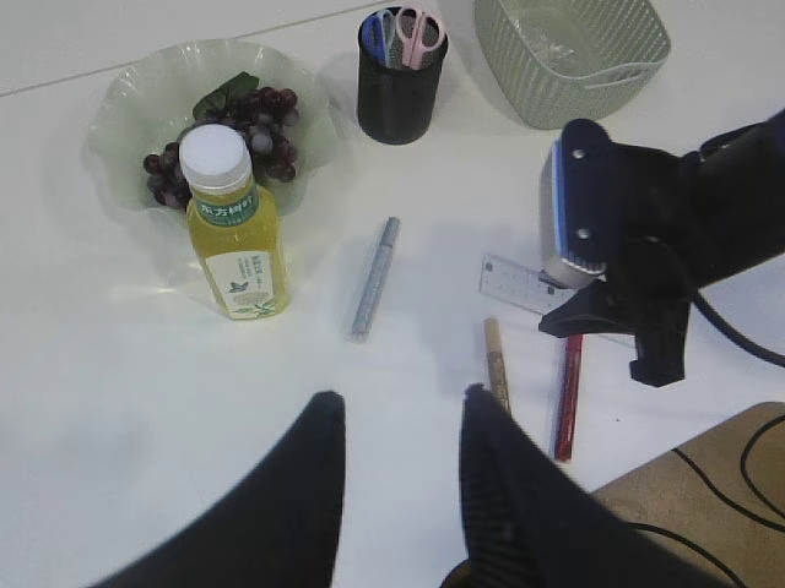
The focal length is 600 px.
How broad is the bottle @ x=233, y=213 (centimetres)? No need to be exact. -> 6 cm
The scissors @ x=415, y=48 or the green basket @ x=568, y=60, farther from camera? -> the green basket
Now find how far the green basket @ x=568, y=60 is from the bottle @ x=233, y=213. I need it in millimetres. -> 466 mm
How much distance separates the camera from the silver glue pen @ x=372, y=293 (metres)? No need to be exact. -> 0.54 m
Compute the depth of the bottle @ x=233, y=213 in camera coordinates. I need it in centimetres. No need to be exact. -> 39 cm
